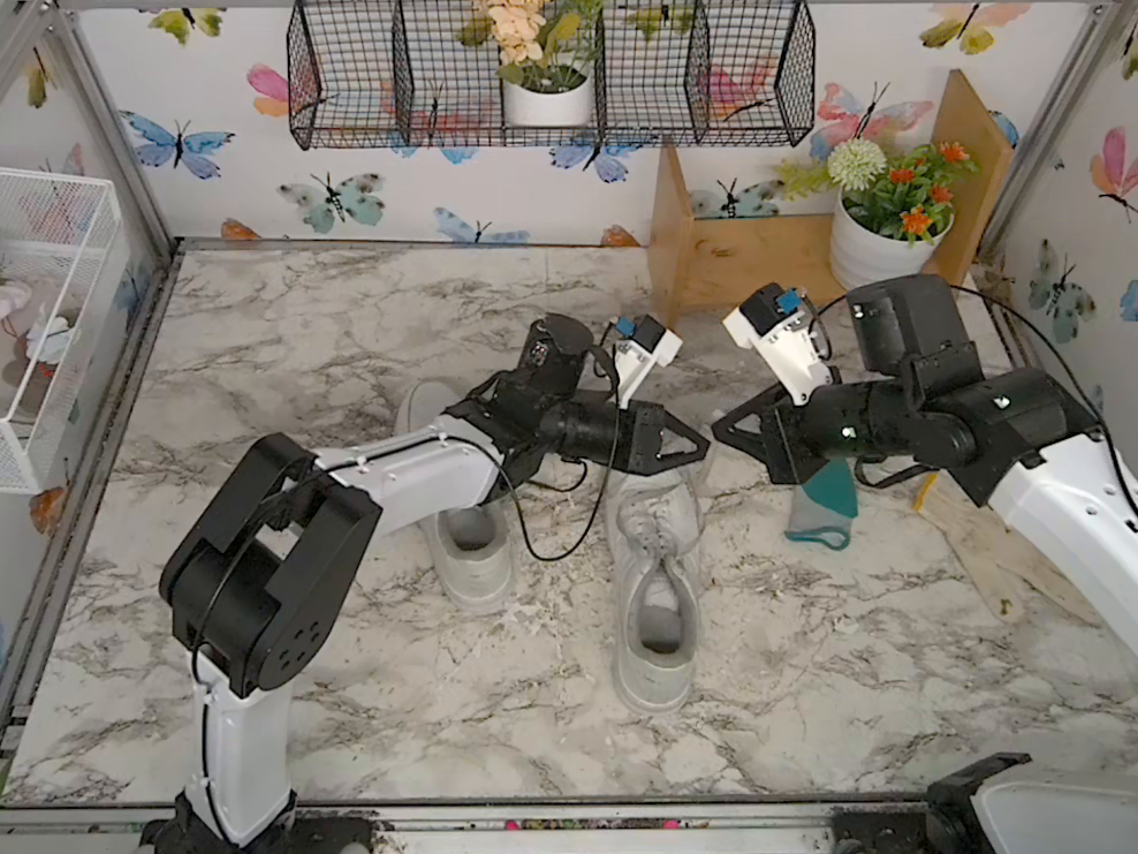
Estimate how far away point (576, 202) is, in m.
1.167
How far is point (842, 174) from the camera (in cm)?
100.7
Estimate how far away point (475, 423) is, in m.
0.710
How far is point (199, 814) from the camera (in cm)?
63.0
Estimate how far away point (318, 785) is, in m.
0.801
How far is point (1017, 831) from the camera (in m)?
0.629
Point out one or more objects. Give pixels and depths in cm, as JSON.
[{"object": "white pot peach flowers", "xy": [538, 25], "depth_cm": 84.0}]
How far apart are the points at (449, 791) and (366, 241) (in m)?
0.734
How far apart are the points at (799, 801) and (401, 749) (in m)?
0.371
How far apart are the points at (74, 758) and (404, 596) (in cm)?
33.4
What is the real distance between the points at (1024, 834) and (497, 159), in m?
0.895
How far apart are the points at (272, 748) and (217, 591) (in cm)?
17.1
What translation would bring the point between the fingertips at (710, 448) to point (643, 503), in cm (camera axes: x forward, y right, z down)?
6.2, -5.7, 6.5
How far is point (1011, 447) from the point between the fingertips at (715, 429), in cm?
27.5
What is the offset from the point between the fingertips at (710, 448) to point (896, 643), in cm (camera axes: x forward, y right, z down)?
4.0, 19.7, 20.3
